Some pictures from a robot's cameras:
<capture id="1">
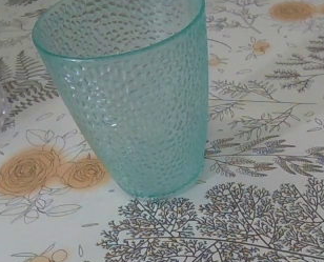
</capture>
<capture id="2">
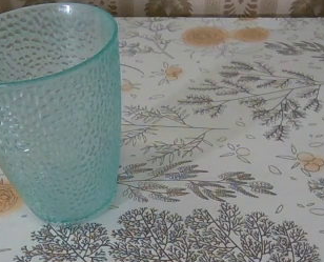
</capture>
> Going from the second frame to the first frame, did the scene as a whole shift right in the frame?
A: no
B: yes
B
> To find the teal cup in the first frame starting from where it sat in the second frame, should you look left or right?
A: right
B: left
A
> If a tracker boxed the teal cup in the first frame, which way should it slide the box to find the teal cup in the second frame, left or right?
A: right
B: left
B
